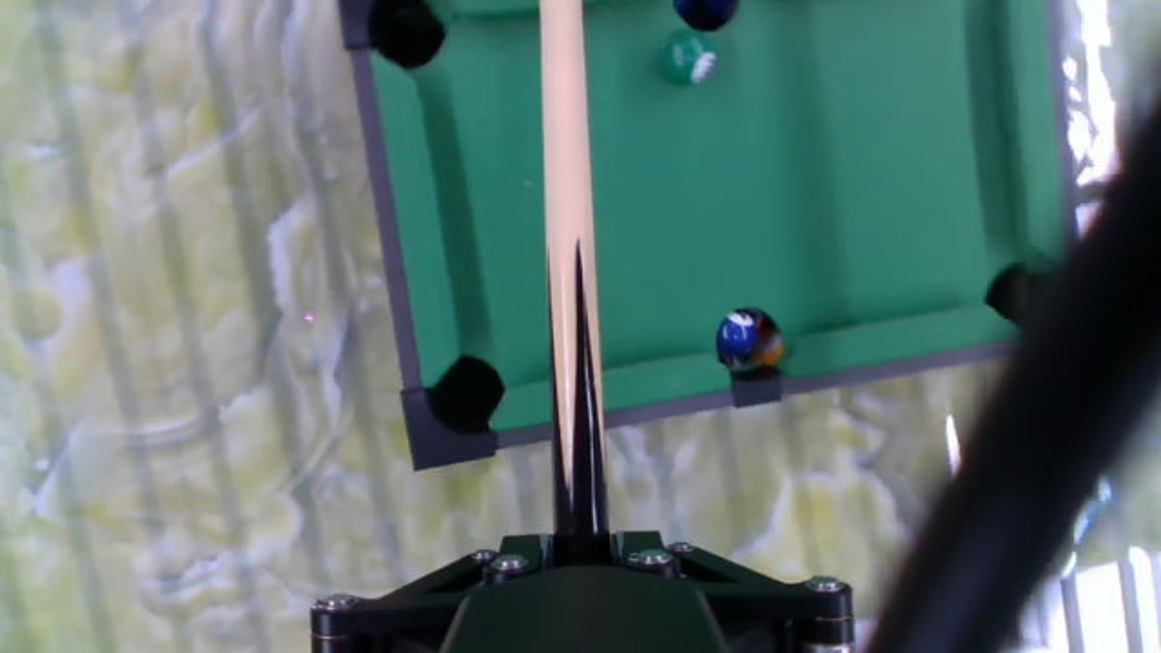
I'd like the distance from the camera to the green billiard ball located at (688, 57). ~382 millimeters
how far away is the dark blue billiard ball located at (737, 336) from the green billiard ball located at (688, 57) ~138 millimeters
